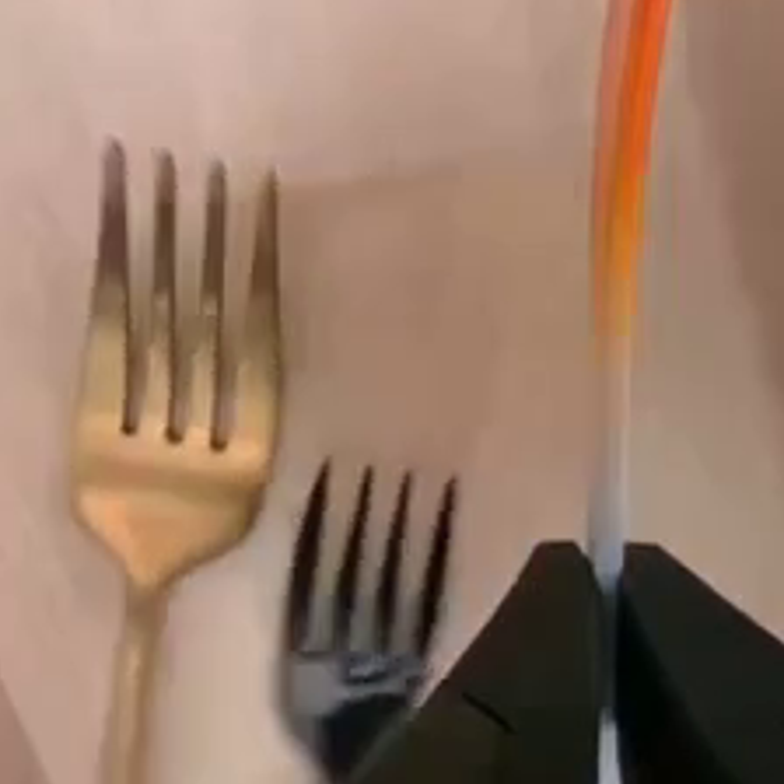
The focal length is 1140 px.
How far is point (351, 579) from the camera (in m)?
0.164
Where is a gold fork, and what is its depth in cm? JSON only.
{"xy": [180, 397], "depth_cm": 15.6}
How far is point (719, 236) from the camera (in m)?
0.160
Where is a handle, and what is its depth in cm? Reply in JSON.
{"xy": [124, 757], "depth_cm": 16.7}
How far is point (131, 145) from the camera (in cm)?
14.9
